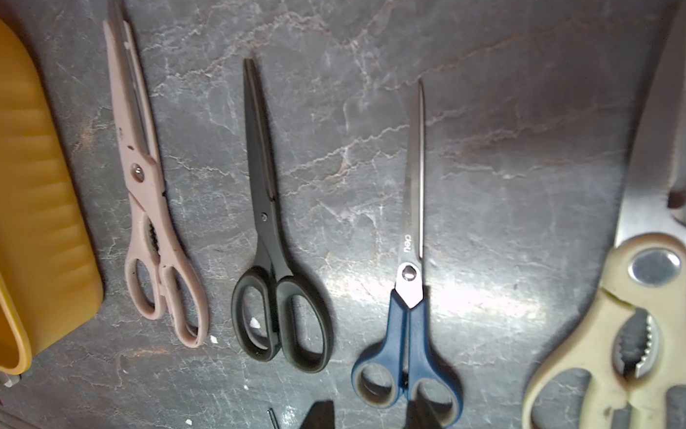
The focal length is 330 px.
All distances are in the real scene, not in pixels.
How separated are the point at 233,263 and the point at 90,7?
16.1 cm

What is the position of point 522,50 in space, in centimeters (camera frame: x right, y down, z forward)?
(6.9, -5.8, 12.5)

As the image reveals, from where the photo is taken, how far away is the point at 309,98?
16.7 cm

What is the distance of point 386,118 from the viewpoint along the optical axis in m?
0.154

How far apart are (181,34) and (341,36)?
94 mm

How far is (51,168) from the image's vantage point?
250mm

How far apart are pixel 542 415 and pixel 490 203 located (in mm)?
113

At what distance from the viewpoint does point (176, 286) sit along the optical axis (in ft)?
0.820

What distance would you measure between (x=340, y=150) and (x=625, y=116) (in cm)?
11.7

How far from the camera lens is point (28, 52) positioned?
240 millimetres

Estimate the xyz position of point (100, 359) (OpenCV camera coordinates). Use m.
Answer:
(-0.245, 0.138, 0.342)

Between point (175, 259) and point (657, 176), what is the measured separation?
0.852 feet

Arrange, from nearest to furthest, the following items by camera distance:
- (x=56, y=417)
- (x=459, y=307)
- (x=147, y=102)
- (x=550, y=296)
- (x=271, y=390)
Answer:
(x=550, y=296), (x=459, y=307), (x=147, y=102), (x=271, y=390), (x=56, y=417)

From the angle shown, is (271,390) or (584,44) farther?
(271,390)

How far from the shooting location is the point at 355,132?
0.162 metres

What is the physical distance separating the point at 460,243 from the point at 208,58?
0.159 metres

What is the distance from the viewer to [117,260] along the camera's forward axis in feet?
0.909

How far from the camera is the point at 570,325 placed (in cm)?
14.4

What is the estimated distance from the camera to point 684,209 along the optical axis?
11.0 centimetres

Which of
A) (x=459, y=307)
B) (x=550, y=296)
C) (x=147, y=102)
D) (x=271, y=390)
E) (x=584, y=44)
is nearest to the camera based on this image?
(x=584, y=44)

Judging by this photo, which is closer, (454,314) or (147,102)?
(454,314)

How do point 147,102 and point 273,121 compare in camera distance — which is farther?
point 147,102

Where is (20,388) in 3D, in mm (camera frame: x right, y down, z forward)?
(-431, 219, 459)
